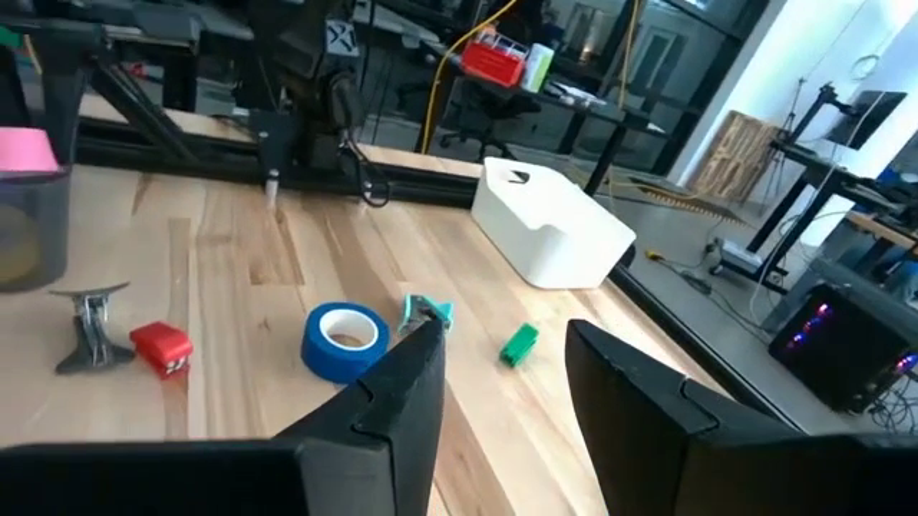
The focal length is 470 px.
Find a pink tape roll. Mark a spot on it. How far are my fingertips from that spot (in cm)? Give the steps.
Where the fingertips would meet: pixel (513, 337), depth ≈ 10.9 cm
Pink tape roll: pixel (26, 155), depth ≈ 26.2 cm
Ahead = object depth - fingertip depth = 26.2 - 10.9 = 15.3 cm
Right of the fingertips ≈ -26.2 cm
Down from the fingertips ≈ -7.7 cm
Distance = sqrt(ahead^2 + right^2 + down^2) = sqrt(15.3^2 + (-26.2)^2 + (-7.7)^2) = 31.3 cm
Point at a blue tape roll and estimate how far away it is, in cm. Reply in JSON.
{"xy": [336, 360], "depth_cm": 31.8}
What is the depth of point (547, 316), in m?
0.497
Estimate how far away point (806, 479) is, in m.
0.041
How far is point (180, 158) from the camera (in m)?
0.467
